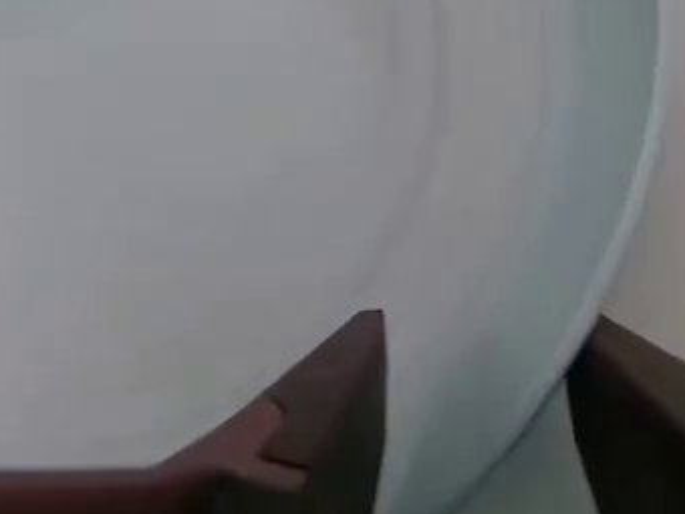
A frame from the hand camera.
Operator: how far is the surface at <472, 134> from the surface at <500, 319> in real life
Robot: Roughly 39 millimetres
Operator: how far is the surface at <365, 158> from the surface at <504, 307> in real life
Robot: Roughly 43 millimetres
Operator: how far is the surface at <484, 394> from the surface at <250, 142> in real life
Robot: Roughly 73 millimetres
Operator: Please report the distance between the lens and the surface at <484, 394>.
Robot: Roughly 106 millimetres
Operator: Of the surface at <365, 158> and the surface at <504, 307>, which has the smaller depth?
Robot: The surface at <504, 307>
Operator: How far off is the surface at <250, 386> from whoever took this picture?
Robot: Roughly 127 millimetres
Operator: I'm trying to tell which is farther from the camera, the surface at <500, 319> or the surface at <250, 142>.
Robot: The surface at <250, 142>
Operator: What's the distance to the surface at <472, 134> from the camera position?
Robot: Roughly 129 millimetres
